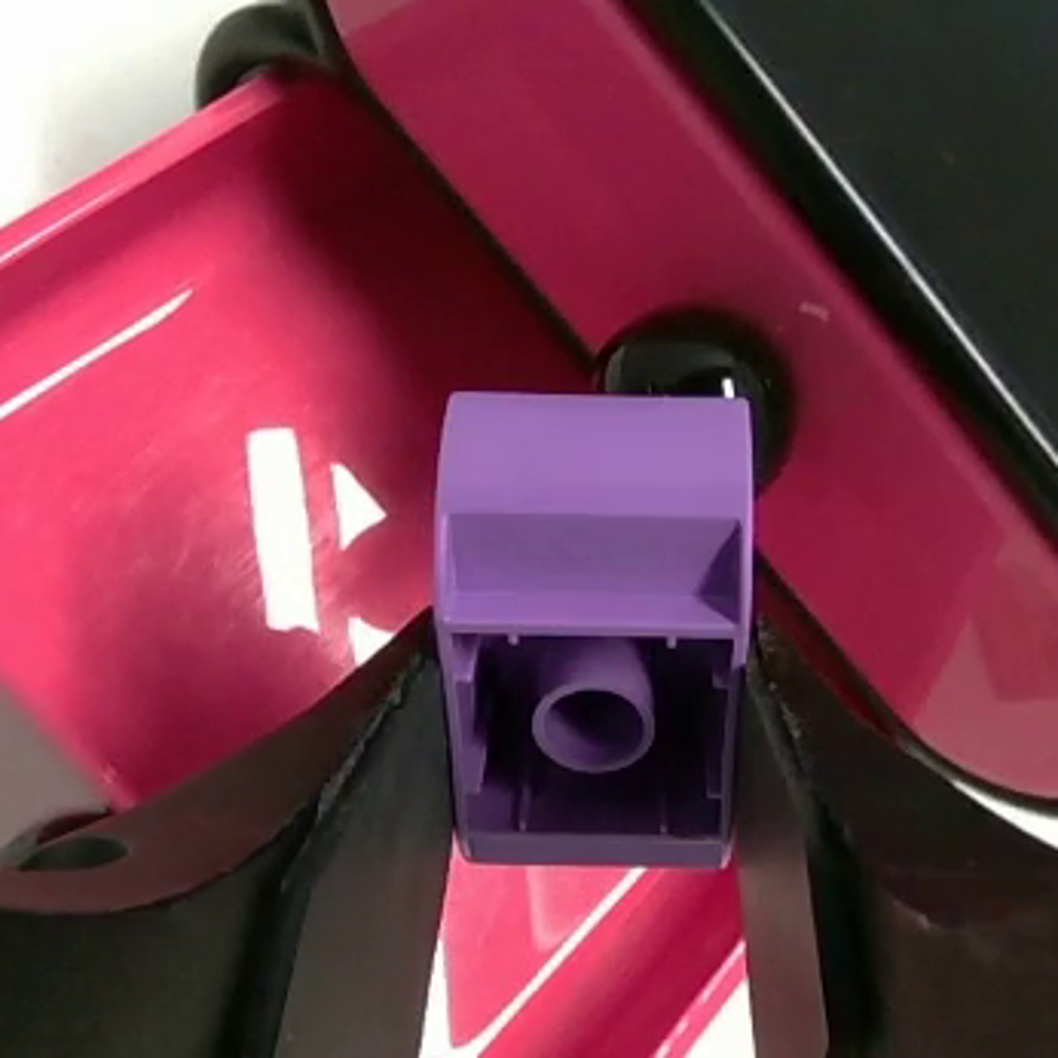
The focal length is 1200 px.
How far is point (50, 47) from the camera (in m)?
0.290
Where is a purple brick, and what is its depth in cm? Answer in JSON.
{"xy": [597, 533], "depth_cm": 11.9}
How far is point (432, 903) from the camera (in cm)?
12.1
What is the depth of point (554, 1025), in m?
0.215
